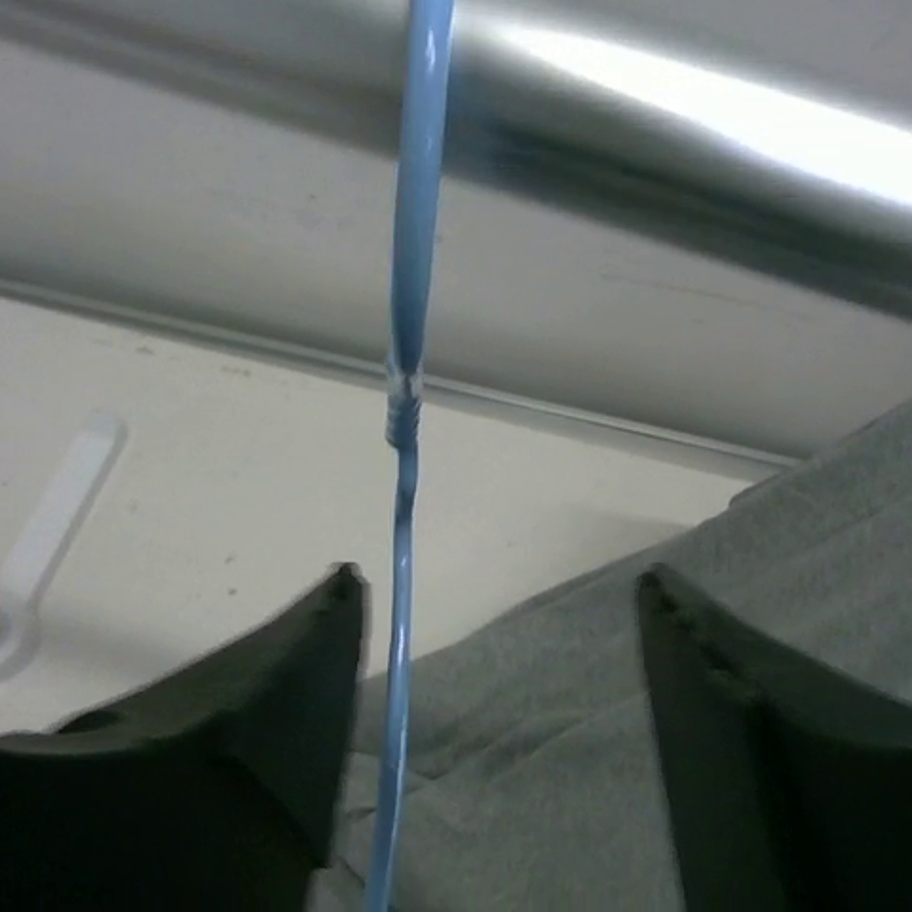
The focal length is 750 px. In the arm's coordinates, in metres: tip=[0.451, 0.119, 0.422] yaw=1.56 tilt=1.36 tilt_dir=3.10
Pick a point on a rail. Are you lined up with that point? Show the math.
Rail: pixel (785, 162)
Going straight down, the gripper lands at: (422, 790)
Error right in the image ≈ 0.020 m
Error up in the image ≈ 0.013 m
Image right, in the arm's axes = (cos(yaw), sin(yaw)) = (cos(1.56), sin(1.56)) = (0.011, 1.000)
Image up, in the arm's axes = (-sin(yaw), cos(yaw)) = (-1.000, 0.011)
Move = error right × image right + error up × image up = 0.020 × (0.011, 1.000) + 0.013 × (-1.000, 0.011) = (-0.013, 0.020) m
New position = tip + move = (0.451, 0.119) + (-0.013, 0.020) = (0.438, 0.139) m
Length of the move = √((-0.013)² + 0.020²) = 0.024 m
Lined up (within 0.02 m)? 0.024 ≥ 0.02, so no
